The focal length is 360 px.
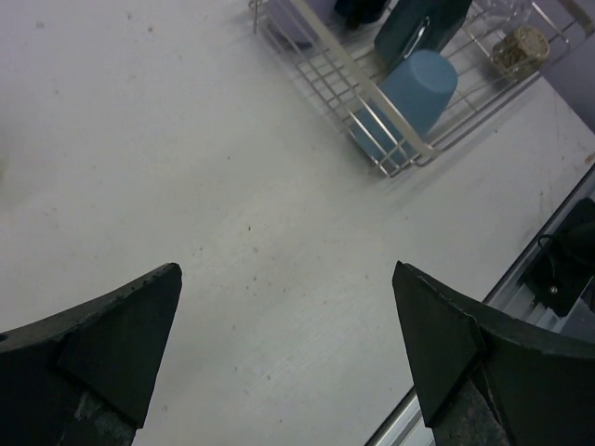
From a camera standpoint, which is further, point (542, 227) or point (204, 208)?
point (542, 227)

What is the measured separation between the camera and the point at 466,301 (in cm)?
10.7

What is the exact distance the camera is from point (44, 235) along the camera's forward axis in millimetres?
317

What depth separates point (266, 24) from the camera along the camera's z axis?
1.537 ft

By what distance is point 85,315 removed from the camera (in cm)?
9.2

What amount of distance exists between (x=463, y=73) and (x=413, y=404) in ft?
1.55

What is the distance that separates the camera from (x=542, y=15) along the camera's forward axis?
576 millimetres

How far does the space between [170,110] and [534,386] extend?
40.5 centimetres

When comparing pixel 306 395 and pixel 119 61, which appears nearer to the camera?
pixel 306 395

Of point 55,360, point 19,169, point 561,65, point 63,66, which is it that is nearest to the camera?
point 55,360

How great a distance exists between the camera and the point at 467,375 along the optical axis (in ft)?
0.31

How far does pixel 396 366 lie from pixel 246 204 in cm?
23.1

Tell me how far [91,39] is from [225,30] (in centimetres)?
15.1

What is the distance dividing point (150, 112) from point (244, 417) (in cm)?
31.7

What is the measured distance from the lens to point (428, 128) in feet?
1.22

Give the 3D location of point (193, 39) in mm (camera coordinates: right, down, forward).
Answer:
(-130, -222, 428)

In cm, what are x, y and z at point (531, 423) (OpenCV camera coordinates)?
(4.4, 3.8, 6.9)

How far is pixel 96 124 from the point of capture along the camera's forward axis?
36.2 centimetres

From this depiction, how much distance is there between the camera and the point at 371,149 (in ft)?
1.36

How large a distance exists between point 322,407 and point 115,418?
0.28m

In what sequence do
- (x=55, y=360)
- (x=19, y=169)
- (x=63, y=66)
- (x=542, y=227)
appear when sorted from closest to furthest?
(x=55, y=360), (x=19, y=169), (x=63, y=66), (x=542, y=227)

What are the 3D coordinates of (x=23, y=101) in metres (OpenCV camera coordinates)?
(-0.271, -0.120, 0.347)
